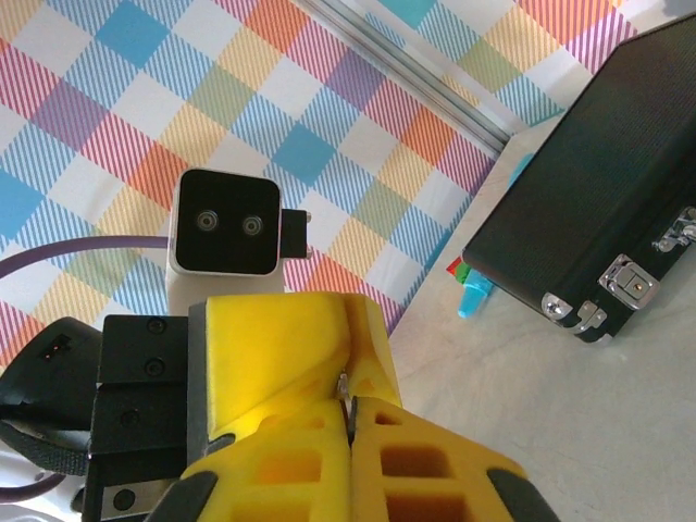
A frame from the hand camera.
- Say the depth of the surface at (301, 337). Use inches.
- 3.6 in
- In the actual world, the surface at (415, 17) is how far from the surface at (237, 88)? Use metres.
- 0.327 m
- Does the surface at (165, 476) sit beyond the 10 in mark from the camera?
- no
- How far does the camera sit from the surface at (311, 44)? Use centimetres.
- 78.5 cm
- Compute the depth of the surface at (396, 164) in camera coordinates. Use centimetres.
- 82.0 cm
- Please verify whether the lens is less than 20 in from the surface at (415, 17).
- no
